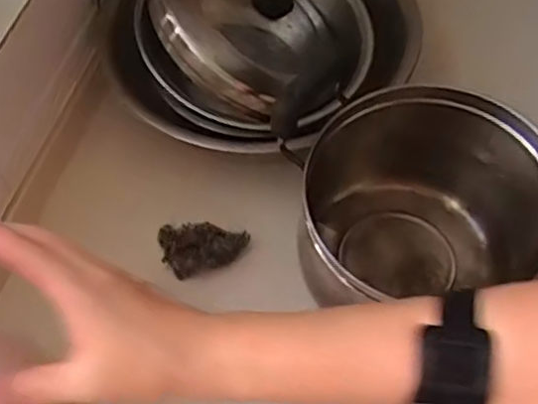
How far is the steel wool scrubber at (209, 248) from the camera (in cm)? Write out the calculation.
Endpoints: (158, 245), (251, 240)
Real size ≈ 8.8 cm
Size in pixels = √((251 − 158)² + (245 − 240)²) = 93 px
Focal length ≈ 620 px
Depth = focal length × real size ÷ size in pixels = 620 × 8.8 ÷ 93 = 58.7 cm
